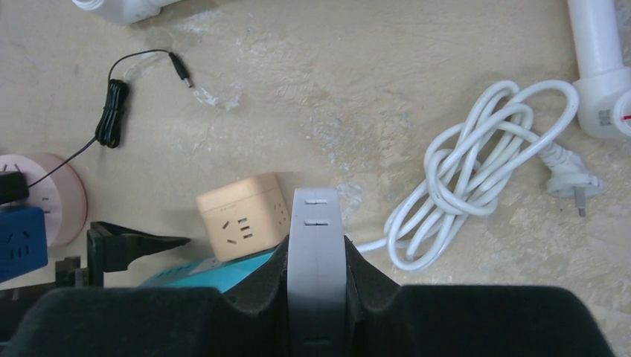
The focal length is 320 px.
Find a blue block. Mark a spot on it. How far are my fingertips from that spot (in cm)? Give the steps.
Where the fingertips would meet: pixel (317, 240), depth: about 14.8 cm
Blue block: pixel (22, 228), depth: about 29.0 cm
Forward = object depth - fingertip depth = 29.0 - 14.8 = 14.2 cm
Right of the fingertips: about -27.0 cm
Down from the fingertips: about 1.5 cm
Straight-line distance = sqrt(forward^2 + right^2 + down^2) = sqrt(14.2^2 + (-27.0)^2 + 1.5^2) = 30.5 cm
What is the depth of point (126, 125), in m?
0.32
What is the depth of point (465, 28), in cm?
26.1
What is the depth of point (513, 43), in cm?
25.8
